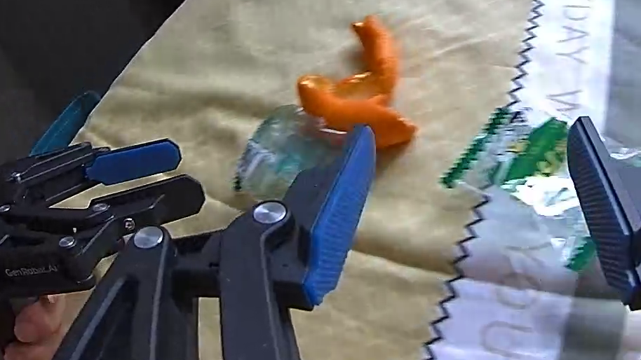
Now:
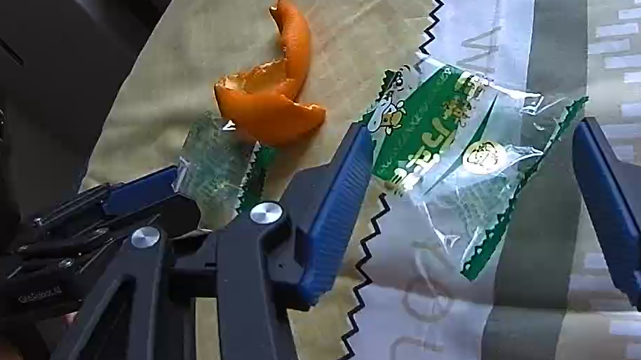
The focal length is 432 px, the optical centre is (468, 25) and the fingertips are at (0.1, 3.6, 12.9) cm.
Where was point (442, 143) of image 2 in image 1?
[554, 171]
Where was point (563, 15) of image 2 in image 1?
[630, 90]
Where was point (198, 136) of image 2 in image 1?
[275, 127]
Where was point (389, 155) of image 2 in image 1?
[512, 175]
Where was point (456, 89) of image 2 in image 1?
[565, 132]
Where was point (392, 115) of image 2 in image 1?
[517, 144]
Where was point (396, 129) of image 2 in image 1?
[521, 155]
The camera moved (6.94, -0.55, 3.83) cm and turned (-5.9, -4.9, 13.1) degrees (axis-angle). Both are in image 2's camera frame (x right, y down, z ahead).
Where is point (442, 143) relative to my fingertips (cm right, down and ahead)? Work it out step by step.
Match in image 1: (554, 171)
Lens distortion: small
Corrected for the turn = (554, 171) rotated by (5.9, 4.9, -13.1) degrees = (616, 99)
Parallax in x = 616 - 442 = 174 px
Pixels from centre = 616 - 468 = 148 px
Depth = (focal length × move right - pixels from centre × move ahead) / parallax = (432 × 6.94 - 148 × 3.83) / 174 = (2998.08 - 566.84) / 174 = 2431.24 / 174 = 14.0 cm
Right of the camera = (x - centre x) × depth / focal length = (442 - 468) × 14.0 / 432 = -0.8 cm
Down from the camera = (y - centre y) × depth / focal length = (143 - 25) × 14.0 / 432 = 3.8 cm
Offset = (right, down, depth) - fingertips = (-0.8, 3.8, 14.0) - (0.1, 3.6, 12.9) = (-0.9, 0.2, 1.1) cm
Is that point where the fingertips would close? maybe
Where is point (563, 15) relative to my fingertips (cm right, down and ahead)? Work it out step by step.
Match in image 1: (630, 90)
Lens distortion: too large to triangulate
Depth ≈ 17.0 cm
Right of the camera = (x - centre x) × depth / focal length = (563 - 468) × 17.0 / 432 = 3.7 cm
Down from the camera = (y - centre y) × depth / focal length = (15 - 25) × 17.0 / 432 = -0.4 cm
Offset = (right, down, depth) - fingertips = (3.7, -0.4, 17.0) - (0.1, 3.6, 12.9) = (3.6, -4.0, 4.1) cm
Is that point where the fingertips would close? no
